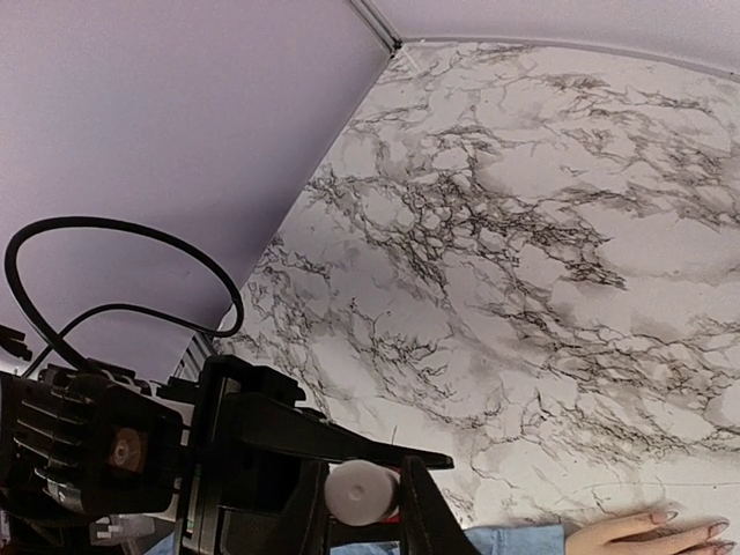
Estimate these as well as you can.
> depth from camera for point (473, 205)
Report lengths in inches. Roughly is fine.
Maybe 19 in.
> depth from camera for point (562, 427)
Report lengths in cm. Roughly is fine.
About 32 cm.
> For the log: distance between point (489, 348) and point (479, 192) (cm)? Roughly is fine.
Around 20 cm, point to point.
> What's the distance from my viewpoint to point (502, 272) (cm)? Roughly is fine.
Somewhere near 42 cm.
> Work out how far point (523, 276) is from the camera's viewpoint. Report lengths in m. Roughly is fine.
0.40 m, roughly.
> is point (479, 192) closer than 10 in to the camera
no
